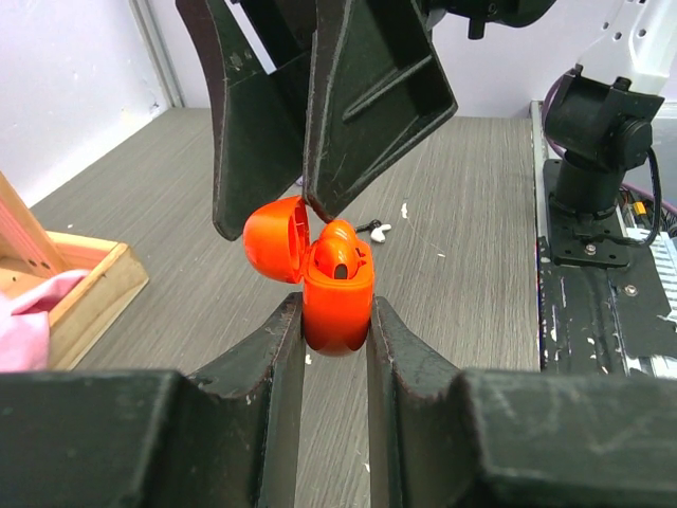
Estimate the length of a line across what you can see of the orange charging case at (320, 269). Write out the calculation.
Actual span ≈ 4.7 cm
Edge pixels: (273, 202), (366, 334)
Span in the image = √((366 − 273)² + (334 − 202)²) = 161 px
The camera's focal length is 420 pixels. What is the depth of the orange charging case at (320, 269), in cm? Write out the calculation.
Depth = focal length × actual span / span in the image = 420 × 4.7 / 161 = 12.3 cm
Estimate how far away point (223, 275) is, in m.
0.459
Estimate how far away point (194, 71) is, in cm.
85.6
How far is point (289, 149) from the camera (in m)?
0.207
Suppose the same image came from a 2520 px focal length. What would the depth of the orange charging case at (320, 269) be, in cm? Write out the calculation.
Depth = focal length × actual span / span in the image = 2520 × 4.7 / 161 = 73.6 cm
